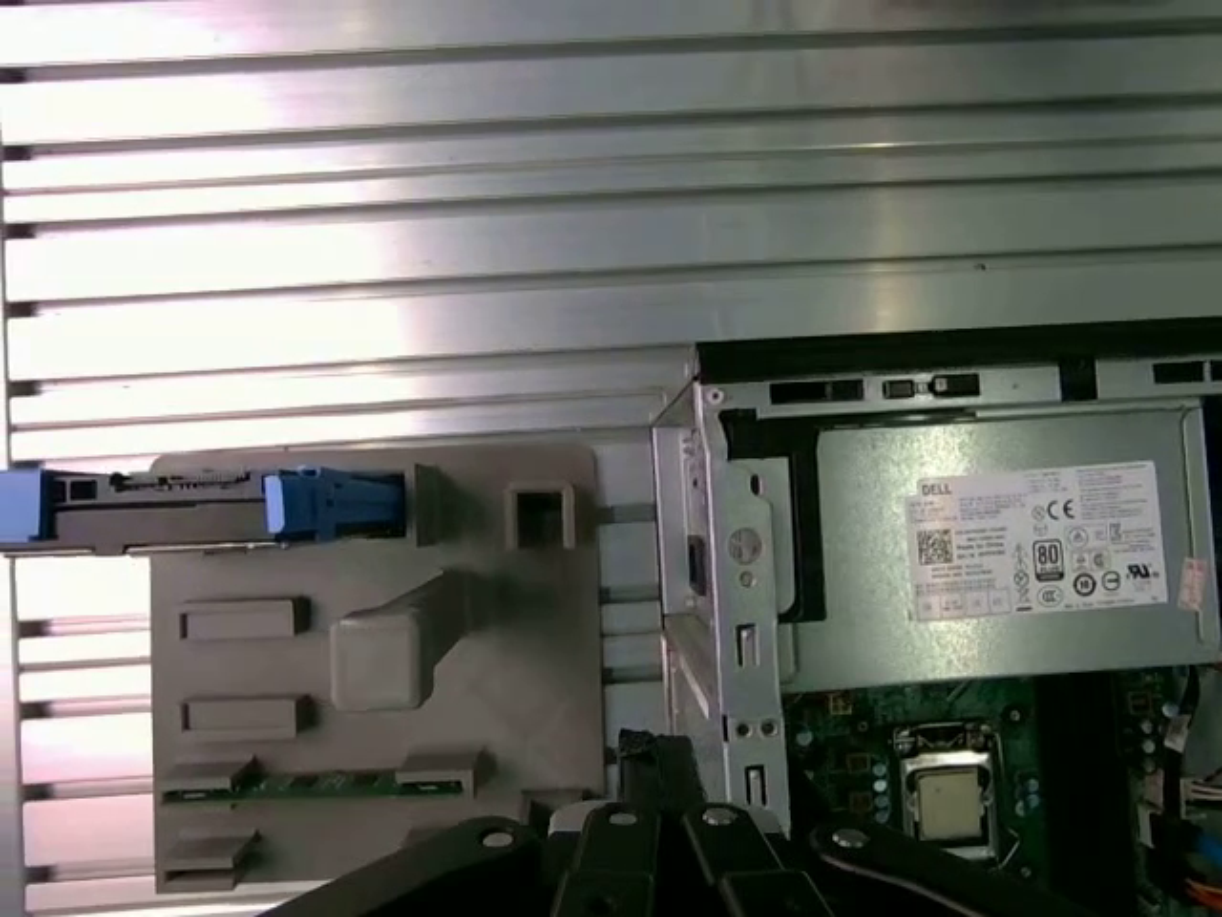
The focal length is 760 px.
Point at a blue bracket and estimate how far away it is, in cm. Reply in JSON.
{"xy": [316, 505], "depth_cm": 22.8}
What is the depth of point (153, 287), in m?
0.38
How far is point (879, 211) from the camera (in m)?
0.39
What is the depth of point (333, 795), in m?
0.34
